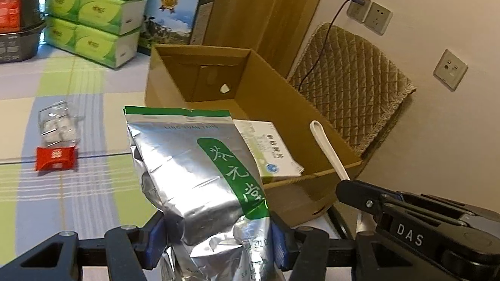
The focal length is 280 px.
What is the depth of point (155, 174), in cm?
13.8
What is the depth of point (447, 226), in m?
0.109
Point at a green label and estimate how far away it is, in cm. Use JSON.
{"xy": [247, 190], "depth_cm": 13.8}
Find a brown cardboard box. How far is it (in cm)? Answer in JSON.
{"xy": [186, 76], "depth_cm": 53.8}
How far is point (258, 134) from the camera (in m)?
0.424
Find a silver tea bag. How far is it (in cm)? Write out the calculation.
Position in the image: (195, 165)
Edge pixels: (160, 209), (261, 184)
Size in pixels = sqrt((261 - 160)^2 + (209 - 184)^2) = 104 px
Actual size: about 5.2 cm
Depth = focal length * actual size / size in pixels = 280 * 5.2 / 104 = 14.0 cm
